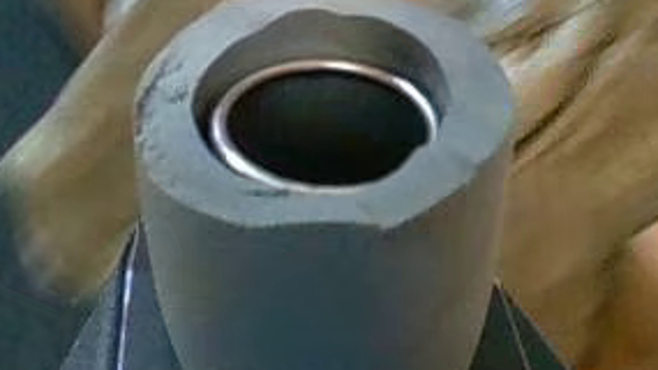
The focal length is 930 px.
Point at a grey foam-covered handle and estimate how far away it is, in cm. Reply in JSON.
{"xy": [324, 306], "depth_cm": 5.9}
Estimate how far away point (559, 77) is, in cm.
62.3
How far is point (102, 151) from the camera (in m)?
0.68
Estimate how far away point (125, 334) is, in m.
0.08
